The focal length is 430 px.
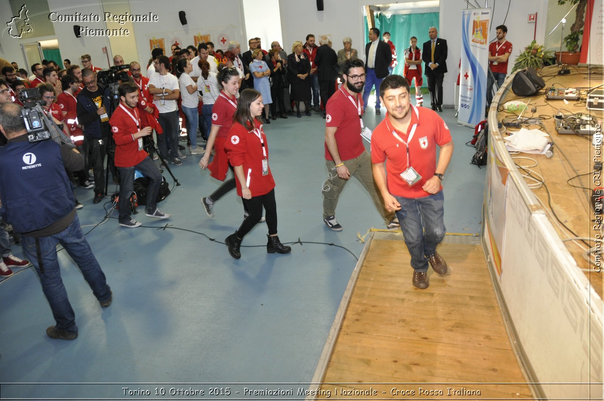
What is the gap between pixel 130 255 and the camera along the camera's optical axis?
4.58 m

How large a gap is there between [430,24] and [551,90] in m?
8.67

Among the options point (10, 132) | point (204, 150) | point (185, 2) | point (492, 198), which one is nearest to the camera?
point (10, 132)

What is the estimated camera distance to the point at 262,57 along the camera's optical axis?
10.0 meters

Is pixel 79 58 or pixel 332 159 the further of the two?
pixel 79 58

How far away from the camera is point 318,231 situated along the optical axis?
4719mm

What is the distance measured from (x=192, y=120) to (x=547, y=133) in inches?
228

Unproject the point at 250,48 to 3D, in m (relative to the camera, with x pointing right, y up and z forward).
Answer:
(-1.24, 3.68, 10.51)

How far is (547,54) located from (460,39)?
96.5 inches

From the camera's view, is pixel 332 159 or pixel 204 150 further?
pixel 204 150

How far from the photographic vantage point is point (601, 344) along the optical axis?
57.8 inches

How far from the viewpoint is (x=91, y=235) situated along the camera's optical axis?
5.11 metres

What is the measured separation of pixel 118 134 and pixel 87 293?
178cm

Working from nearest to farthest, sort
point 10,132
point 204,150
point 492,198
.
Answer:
point 10,132, point 492,198, point 204,150

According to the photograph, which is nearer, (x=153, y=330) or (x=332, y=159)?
(x=153, y=330)

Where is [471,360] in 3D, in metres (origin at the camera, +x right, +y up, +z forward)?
(1.02, -0.97, 2.62)

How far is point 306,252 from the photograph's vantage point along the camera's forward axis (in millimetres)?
4309

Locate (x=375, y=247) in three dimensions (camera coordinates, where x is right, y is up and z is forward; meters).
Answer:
(0.70, -0.45, 4.10)

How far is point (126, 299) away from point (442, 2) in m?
9.74

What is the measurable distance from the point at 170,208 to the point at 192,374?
3.25 m

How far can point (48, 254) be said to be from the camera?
3146mm

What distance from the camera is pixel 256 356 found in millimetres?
2971

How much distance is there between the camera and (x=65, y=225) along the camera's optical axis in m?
3.17
